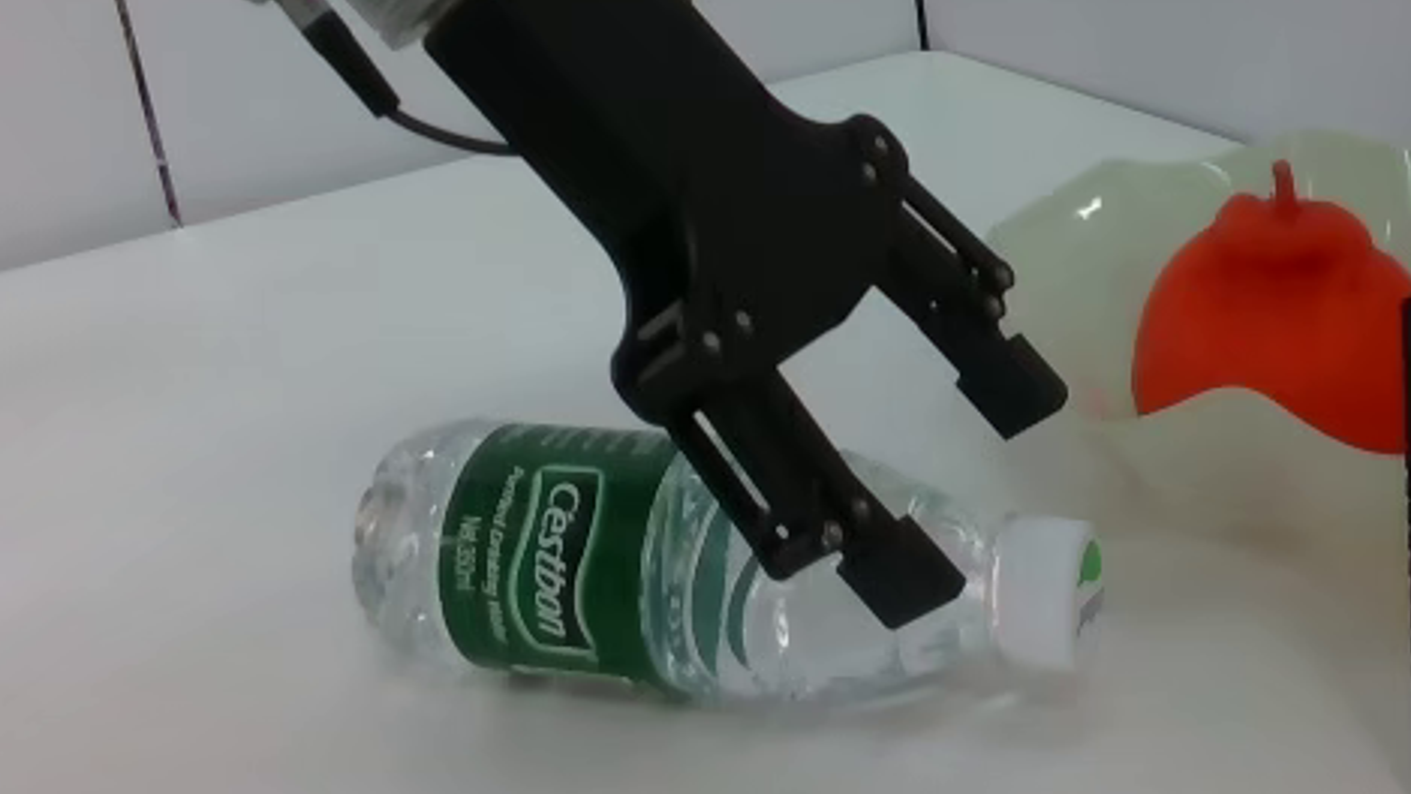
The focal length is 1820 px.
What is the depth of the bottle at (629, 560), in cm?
44.1
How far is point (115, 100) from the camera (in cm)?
84.7
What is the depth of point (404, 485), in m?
0.44
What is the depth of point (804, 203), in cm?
33.1
